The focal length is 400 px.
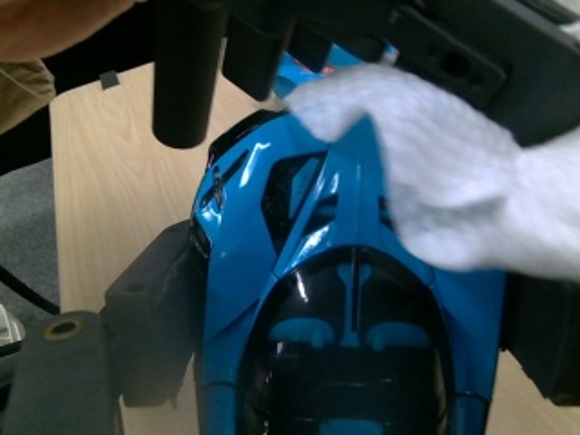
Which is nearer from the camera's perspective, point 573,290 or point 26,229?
point 573,290

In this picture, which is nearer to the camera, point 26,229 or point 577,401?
point 577,401

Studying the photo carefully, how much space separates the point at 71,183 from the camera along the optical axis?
1.121ft

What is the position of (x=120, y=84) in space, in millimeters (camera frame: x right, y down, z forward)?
(-199, -157, 470)

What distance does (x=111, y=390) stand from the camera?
2.04 inches

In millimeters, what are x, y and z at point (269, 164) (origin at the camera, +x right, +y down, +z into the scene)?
(-4, -10, 72)

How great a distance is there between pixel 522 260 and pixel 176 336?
67 millimetres

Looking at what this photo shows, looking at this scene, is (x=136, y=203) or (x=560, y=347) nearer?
(x=560, y=347)

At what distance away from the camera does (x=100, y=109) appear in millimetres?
433

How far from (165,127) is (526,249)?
0.445ft

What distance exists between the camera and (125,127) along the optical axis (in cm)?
39.5

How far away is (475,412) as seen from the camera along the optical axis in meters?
0.071

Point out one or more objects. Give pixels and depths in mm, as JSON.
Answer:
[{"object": "shiny blue toy car", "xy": [330, 272], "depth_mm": 72}, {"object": "wipe", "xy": [512, 200], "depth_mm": 74}]

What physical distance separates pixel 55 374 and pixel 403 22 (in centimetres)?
8.5

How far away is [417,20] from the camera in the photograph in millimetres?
77

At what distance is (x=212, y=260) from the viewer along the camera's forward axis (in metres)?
0.074

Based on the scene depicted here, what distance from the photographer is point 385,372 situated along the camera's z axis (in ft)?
0.236

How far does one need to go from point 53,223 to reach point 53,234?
56 millimetres
